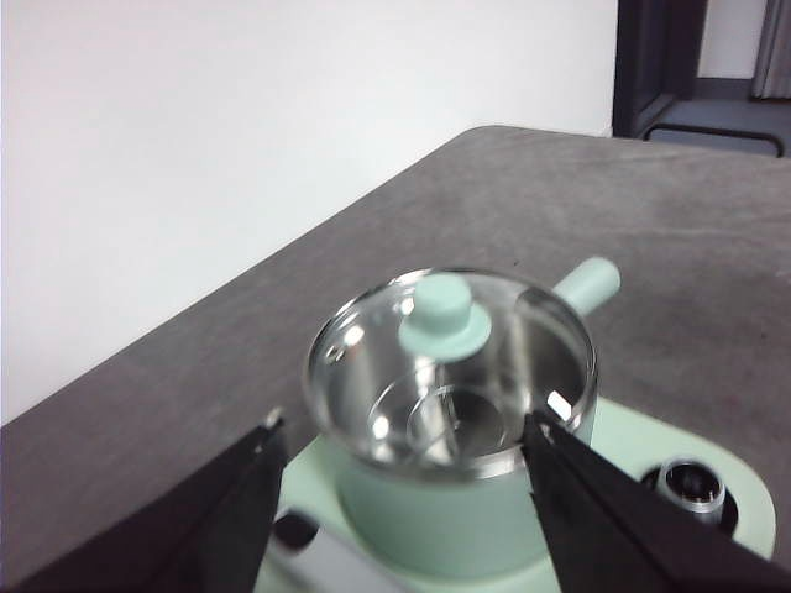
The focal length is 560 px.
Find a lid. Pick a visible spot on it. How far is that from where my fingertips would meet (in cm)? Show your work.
Where the fingertips would meet: at (409, 432), depth ~ 12.3 cm
Lid: at (399, 394), depth ~ 36.4 cm
Forward = object depth - fingertip depth = 36.4 - 12.3 = 24.1 cm
Right of the fingertips ~ -0.4 cm
Down from the fingertips ~ 3.4 cm
Total distance = sqrt(forward**2 + right**2 + down**2) = sqrt(24.1**2 + (-0.4)**2 + 3.4**2) = 24.3 cm
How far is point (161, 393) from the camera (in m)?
0.535
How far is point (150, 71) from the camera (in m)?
0.549
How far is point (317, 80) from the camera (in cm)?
70.7
